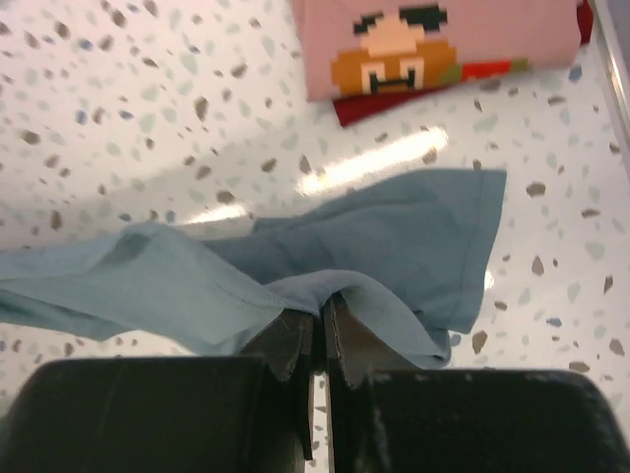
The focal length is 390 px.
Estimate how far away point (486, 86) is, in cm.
39.2
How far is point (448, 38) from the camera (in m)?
0.334
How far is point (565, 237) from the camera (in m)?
0.399
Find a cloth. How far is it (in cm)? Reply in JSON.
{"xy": [404, 245], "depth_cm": 40.5}
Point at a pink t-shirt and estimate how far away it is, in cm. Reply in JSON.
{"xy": [366, 46], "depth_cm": 34.6}
